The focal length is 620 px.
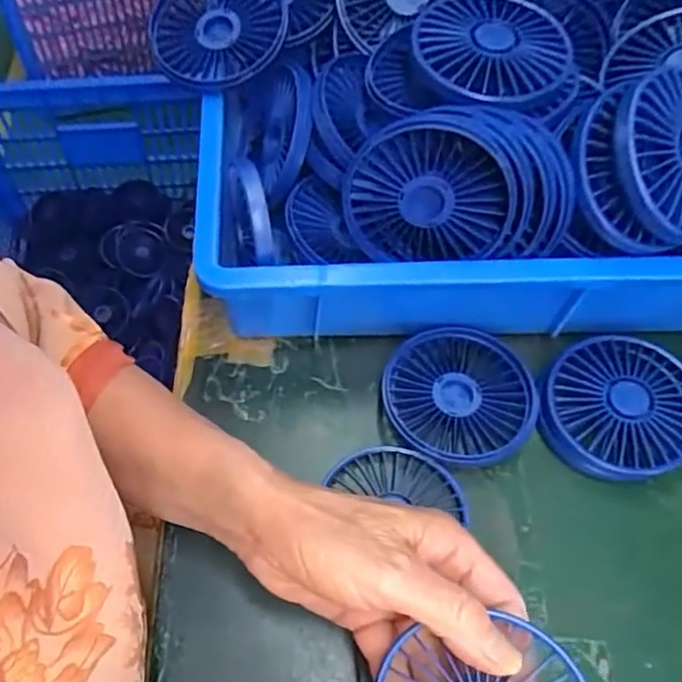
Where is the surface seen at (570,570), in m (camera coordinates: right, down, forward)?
(0.128, 0.132, 0.353)

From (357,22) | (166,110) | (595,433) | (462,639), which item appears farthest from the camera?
(166,110)

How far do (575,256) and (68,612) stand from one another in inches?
12.15

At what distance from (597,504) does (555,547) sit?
0.125 ft

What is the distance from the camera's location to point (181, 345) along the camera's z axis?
41.4cm

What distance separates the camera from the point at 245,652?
318 millimetres

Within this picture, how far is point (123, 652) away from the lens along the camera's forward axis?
215mm

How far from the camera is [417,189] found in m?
0.348

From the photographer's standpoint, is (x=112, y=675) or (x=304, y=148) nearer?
(x=112, y=675)

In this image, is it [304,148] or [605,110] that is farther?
[304,148]

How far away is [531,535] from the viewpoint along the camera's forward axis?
1.186ft

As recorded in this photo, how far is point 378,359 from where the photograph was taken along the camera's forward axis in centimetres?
41.2

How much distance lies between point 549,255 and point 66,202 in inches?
37.69

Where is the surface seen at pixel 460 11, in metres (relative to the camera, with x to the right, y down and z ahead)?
(0.063, -0.180, 0.390)

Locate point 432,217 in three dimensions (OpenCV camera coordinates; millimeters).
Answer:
(46, -64, 358)

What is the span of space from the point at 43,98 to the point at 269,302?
826 mm

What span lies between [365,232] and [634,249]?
14.0 centimetres

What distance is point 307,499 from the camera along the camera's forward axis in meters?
0.261

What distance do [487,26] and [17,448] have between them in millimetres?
332

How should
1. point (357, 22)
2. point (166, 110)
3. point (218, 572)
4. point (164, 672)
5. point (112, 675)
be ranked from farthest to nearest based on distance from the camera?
point (166, 110) > point (357, 22) > point (218, 572) > point (164, 672) > point (112, 675)

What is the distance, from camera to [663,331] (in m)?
0.426

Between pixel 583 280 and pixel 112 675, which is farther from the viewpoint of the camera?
pixel 583 280

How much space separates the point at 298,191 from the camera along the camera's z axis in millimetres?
397
